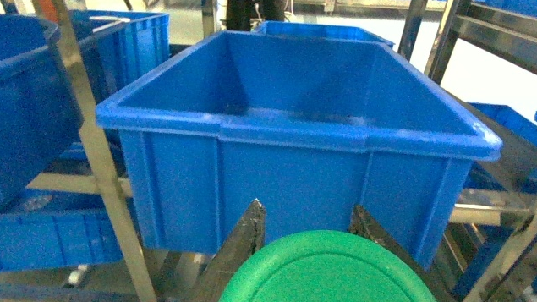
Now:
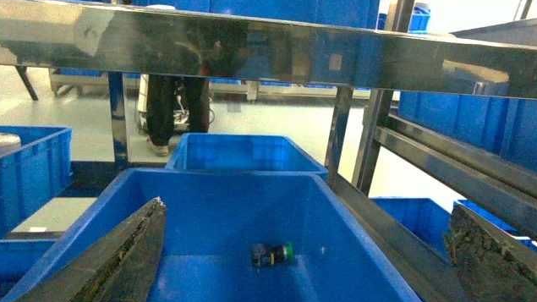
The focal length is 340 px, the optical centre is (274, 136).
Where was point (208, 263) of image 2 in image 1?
[283, 114]
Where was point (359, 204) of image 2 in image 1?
hidden
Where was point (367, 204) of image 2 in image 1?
hidden
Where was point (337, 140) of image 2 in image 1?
[413, 32]
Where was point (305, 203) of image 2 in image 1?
[371, 69]
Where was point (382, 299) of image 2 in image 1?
[424, 108]
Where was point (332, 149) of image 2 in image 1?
[406, 41]
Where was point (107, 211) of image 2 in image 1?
[207, 51]
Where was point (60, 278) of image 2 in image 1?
on the gripper
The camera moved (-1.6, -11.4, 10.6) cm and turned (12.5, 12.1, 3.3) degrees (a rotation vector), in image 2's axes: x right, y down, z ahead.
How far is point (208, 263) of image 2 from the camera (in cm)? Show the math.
In image 1: (283, 114)
Lens distortion: small
Without the rotation = (283, 114) rotated by (-12.5, -12.1, -3.3) degrees = (211, 191)
Parallax in y = 191 - 263 = -72 px
Pixels from centre = 191 - 136 = 55 px
Depth = (focal length * move down - pixels from centre * move ahead) / parallax = (340 * (-11.4) - 55 * 10.6) / (-72) = (-3876 - 583) / (-72) = -4459 / (-72) = 61.9 cm
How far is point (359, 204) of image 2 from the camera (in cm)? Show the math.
In image 1: hidden, so can't triangulate
Estimated depth ~ 93.1 cm
